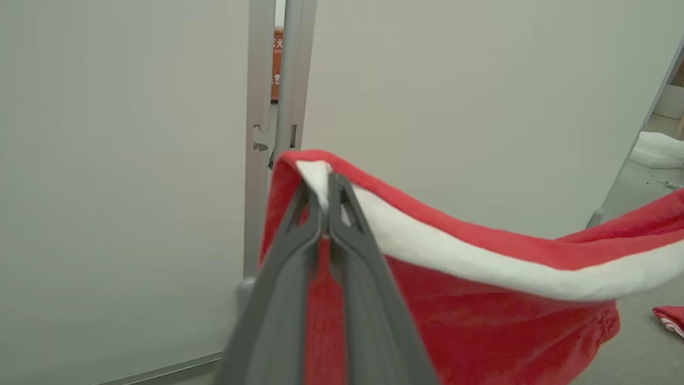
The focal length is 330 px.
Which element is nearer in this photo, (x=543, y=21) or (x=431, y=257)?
(x=431, y=257)

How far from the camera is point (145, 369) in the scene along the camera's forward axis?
542mm

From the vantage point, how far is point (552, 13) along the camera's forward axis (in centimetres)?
54.8

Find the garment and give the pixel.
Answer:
(490, 313)

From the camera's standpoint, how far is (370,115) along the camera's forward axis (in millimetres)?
490

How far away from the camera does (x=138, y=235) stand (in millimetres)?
430

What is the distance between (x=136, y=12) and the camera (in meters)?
0.312

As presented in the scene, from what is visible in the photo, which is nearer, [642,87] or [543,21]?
[543,21]

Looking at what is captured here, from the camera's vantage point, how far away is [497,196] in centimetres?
70.7

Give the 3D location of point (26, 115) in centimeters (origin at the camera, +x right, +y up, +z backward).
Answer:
(-33.8, 8.1, -31.3)

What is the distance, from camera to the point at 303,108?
17.47 inches

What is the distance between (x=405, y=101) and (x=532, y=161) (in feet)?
1.181

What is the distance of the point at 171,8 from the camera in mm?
324

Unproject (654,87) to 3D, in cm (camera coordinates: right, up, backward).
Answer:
(72.0, 24.1, -77.4)

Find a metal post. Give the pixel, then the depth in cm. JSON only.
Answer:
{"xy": [291, 41], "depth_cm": 39.6}

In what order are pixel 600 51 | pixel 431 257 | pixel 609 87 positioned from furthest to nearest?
pixel 609 87 > pixel 600 51 > pixel 431 257

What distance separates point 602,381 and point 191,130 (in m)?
0.517

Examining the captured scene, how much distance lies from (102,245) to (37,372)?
0.253m

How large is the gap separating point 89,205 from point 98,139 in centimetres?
9.0
